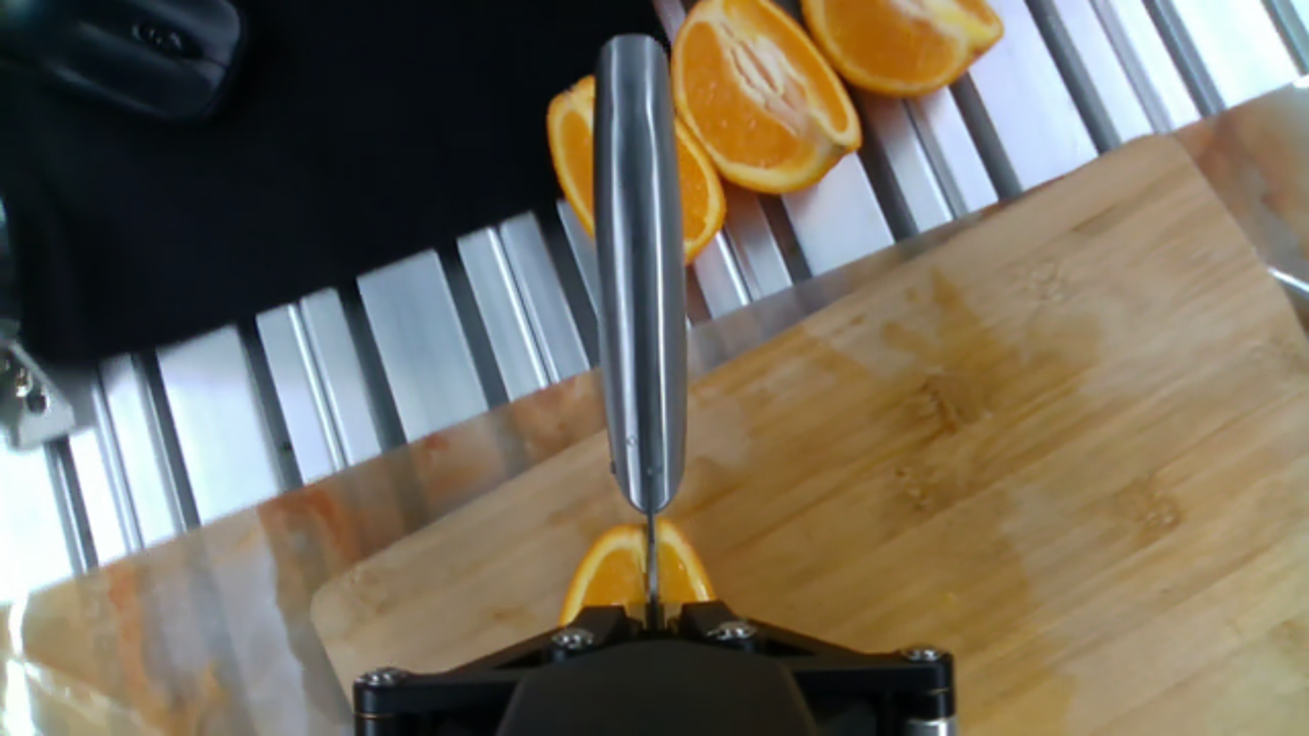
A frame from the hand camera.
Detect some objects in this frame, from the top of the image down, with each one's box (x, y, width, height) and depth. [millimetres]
- orange slice: [673, 0, 188, 194], 317 mm
- black cloth: [0, 0, 663, 362], 354 mm
- black plastic object: [0, 0, 243, 123], 337 mm
- orange slice: [548, 76, 178, 188], 316 mm
- wooden cutting board: [313, 139, 996, 595], 304 mm

